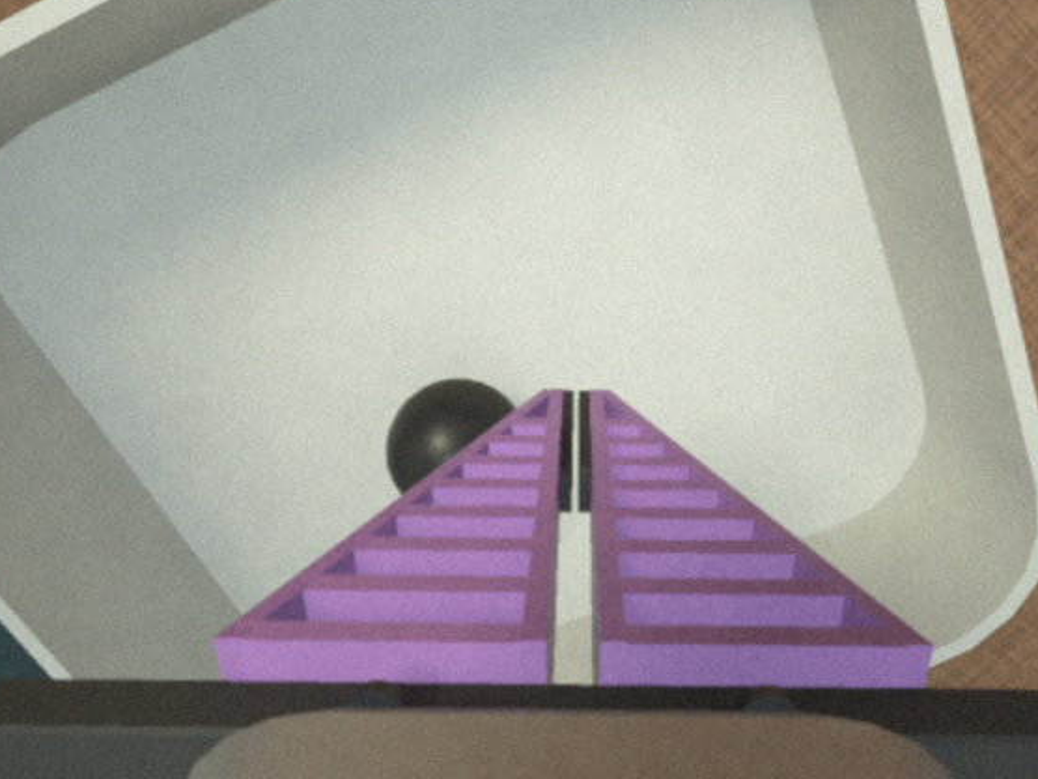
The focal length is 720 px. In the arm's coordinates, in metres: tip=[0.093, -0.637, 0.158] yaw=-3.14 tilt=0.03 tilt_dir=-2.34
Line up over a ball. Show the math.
Ball: pixel (439, 426)
Going straight down, the gripper lands at: (572, 293)
Error right in the picture ≈ -0.035 m
Error up in the picture ≈ -0.026 m
Picture right, in the arm's axes = (cos(yaw), sin(yaw)) = (cos(-3.14), sin(-3.14)) = (-1.000, -0.002)
Picture up, in the arm's axes = (-sin(yaw), cos(yaw)) = (0.002, -1.000)
Move = error right · picture right + error up · picture up = -0.035 · (-1.000, -0.002) + (-0.026) · (0.002, -1.000) = (0.035, 0.026) m
Target = tip + move = (0.093, -0.637) + (0.035, 0.026) = (0.128, -0.611) m
Length of the move = √(0.035² + 0.026²) = 0.044 m
Lined up to begin with (within 0.02 m)? 0.044 ≥ 0.02, so no
